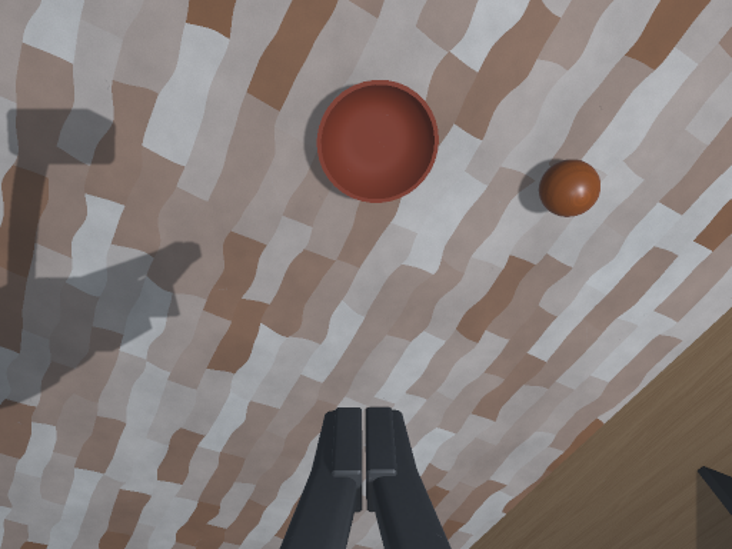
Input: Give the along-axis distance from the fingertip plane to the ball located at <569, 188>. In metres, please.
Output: Roughly 0.228 metres.
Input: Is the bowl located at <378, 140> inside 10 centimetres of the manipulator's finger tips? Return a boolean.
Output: False
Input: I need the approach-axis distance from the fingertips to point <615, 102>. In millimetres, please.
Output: About 268 millimetres along the axis.
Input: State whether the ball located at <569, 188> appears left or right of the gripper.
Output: The ball located at <569, 188>? right.
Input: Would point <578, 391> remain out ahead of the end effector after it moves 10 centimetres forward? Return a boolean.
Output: True
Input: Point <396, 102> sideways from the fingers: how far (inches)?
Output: For point <396, 102>: 1.0 inches to the right.
